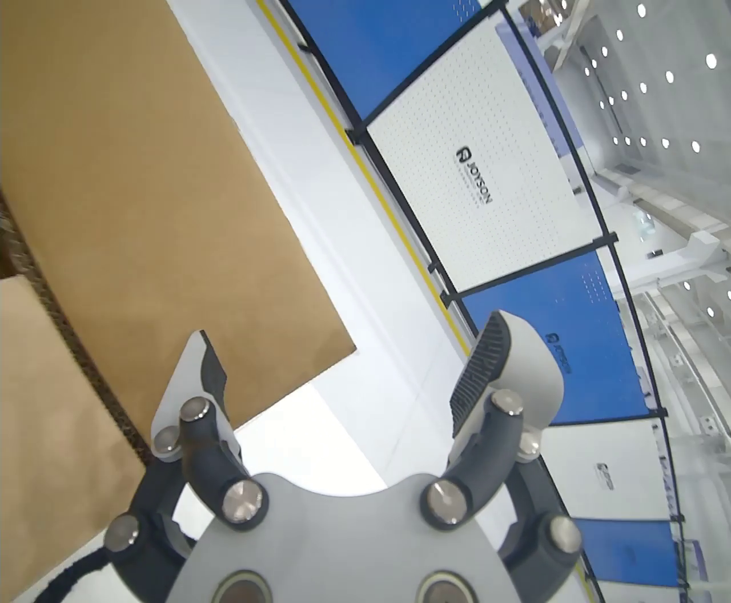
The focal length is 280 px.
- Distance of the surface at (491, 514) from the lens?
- Roughly 6.2 ft.
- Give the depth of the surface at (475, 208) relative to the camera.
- Roughly 6.4 ft.
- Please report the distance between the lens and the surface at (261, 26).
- Roughly 5.5 ft.
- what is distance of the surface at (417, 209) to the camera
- Roughly 7.1 ft.
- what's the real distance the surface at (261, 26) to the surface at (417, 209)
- Roughly 5.3 ft.
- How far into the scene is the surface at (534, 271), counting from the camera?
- Roughly 6.3 ft.
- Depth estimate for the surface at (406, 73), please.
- Roughly 5.7 ft.
